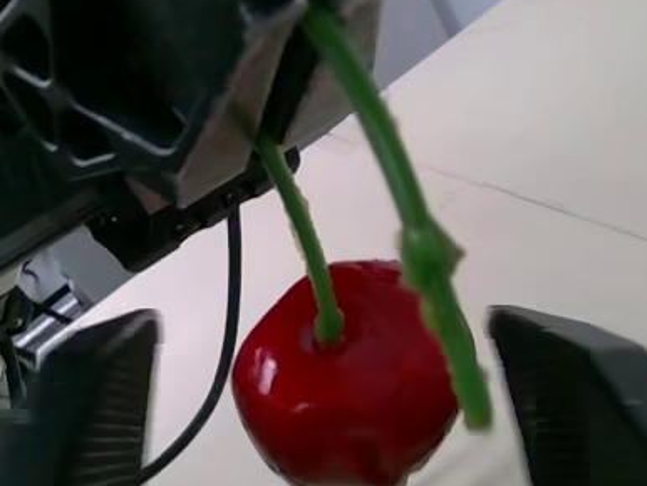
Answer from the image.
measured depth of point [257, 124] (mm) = 77
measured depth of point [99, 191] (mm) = 100
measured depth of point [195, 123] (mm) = 67
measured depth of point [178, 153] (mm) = 69
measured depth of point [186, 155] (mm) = 69
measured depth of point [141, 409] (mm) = 80
